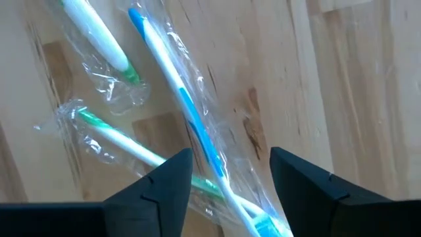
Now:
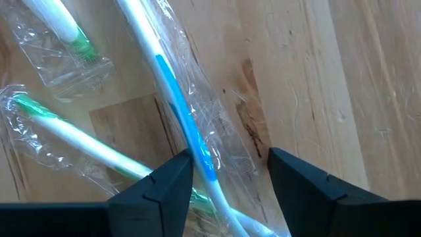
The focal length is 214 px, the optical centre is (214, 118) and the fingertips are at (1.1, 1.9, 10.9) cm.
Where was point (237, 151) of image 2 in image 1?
[240, 155]
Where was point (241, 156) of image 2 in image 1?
[244, 158]
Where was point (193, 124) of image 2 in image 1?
[207, 137]
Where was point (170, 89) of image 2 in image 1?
[190, 112]
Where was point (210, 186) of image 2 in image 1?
[219, 180]
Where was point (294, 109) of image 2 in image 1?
[285, 125]
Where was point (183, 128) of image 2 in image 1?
[200, 140]
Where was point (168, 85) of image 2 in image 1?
[188, 109]
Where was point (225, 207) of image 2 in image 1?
[232, 194]
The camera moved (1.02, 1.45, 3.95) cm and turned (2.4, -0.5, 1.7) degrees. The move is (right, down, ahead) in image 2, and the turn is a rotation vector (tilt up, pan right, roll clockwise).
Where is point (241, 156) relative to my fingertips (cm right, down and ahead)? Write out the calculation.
In image 1: (244, 158)
Lens distortion: small, but the parallax is too slight for a reliable depth
Estimated depth ≈ 10.9 cm
Right of the camera = (x − centre x) × depth ÷ focal length = (241 − 214) × 10.9 ÷ 214 = 1.4 cm
Down from the camera = (y − centre y) × depth ÷ focal length = (156 − 118) × 10.9 ÷ 214 = 1.9 cm
From the fingertips = (right, down, depth) − fingertips = (1.4, 1.9, 10.9) − (1.1, 1.9, 10.9) = (0.3, 0.0, 0.0) cm
Is that point where the fingertips would close? yes
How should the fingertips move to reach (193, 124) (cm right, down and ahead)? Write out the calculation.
In image 1: (207, 137)
Lens distortion: small
With the camera's turn undone = (207, 137) rotated by (-2.4, 0.5, -1.7) degrees = (210, 146)
Shift in y = 146 − 124 = 22 px
Pixels from centre = 146 − 118 = 28 px
Depth = (focal length × move down − pixels from centre × move ahead) ÷ shift = (214 × 1.45 − 28 × 3.95) ÷ 22 = (310.3 − 110.6) ÷ 22 = 199.7 ÷ 22 = 9.1 cm
Right of the camera = (x − centre x) × depth ÷ focal length = (193 − 214) × 9.1 ÷ 214 = -0.9 cm
Down from the camera = (y − centre y) × depth ÷ focal length = (124 − 118) × 9.1 ÷ 214 = 0.3 cm
From the fingertips = (right, down, depth) − fingertips = (-0.9, 0.3, 9.1) − (1.1, 1.9, 10.9) = (-2.0, -1.6, -1.8) cm
Is that point where the fingertips would close? no
